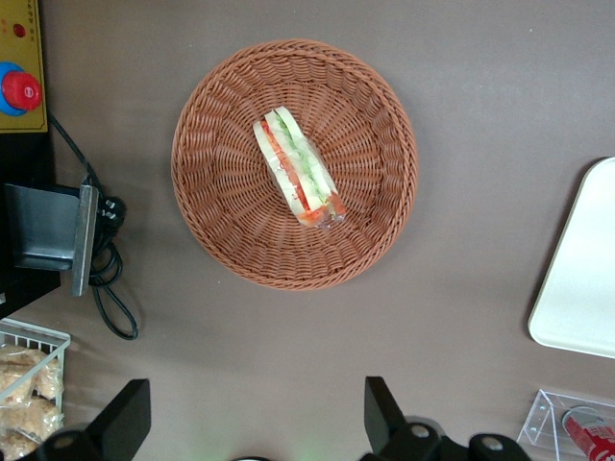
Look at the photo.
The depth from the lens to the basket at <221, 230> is 49.0 centimetres.
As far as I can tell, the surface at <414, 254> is 50.9 centimetres from the camera.
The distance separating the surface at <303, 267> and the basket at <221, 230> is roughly 11.8 centimetres.
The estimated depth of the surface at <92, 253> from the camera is 52.5 centimetres.
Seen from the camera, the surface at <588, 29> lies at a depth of 41.5 centimetres.
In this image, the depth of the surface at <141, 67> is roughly 46.9 centimetres.
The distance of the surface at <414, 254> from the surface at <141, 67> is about 43.1 centimetres.
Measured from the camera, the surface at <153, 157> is 50.2 centimetres away.
